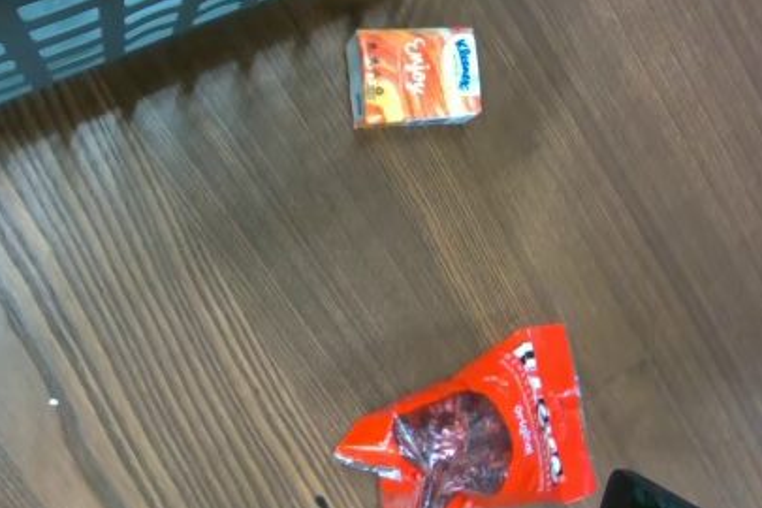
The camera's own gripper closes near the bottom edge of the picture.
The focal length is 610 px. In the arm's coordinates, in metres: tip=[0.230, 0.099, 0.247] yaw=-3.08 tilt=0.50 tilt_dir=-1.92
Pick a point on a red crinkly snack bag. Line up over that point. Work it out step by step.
Red crinkly snack bag: pixel (475, 446)
Going straight down, the gripper lands at: (190, 348)
Offset right in the image ~ 0.156 m
Offset up in the image ~ -0.053 m
Image right, in the arm's axes = (cos(yaw), sin(yaw)) = (cos(-3.08), sin(-3.08)) = (-0.998, -0.062)
Image up, in the arm's axes = (-sin(yaw), cos(yaw)) = (0.062, -0.998)
Move = offset right * image right + offset up * image up = 0.156 * (-0.998, -0.062) + (-0.053) * (0.062, -0.998) = (-0.159, 0.043) m
New position = tip + move = (0.230, 0.099) + (-0.159, 0.043) = (0.071, 0.142) m
Distance to move = sqrt((-0.159)**2 + 0.043**2) = 0.165 m
Lined up to begin with (within 0.02 m)? 0.165 >= 0.02, so no
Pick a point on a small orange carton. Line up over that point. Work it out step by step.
Small orange carton: pixel (412, 64)
Going straight down, the gripper lands at: (190, 348)
Offset right in the image ~ 0.121 m
Offset up in the image ~ 0.165 m
Image right, in the arm's axes = (cos(yaw), sin(yaw)) = (cos(-3.08), sin(-3.08)) = (-0.998, -0.062)
Image up, in the arm's axes = (-sin(yaw), cos(yaw)) = (0.062, -0.998)
Move = offset right * image right + offset up * image up = 0.121 * (-0.998, -0.062) + 0.165 * (0.062, -0.998) = (-0.111, -0.172) m
New position = tip + move = (0.230, 0.099) + (-0.111, -0.172) = (0.119, -0.073) m
Distance to move = sqrt((-0.111)**2 + (-0.172)**2) = 0.205 m
Lined up to begin with (within 0.02 m)? 0.205 >= 0.02, so no
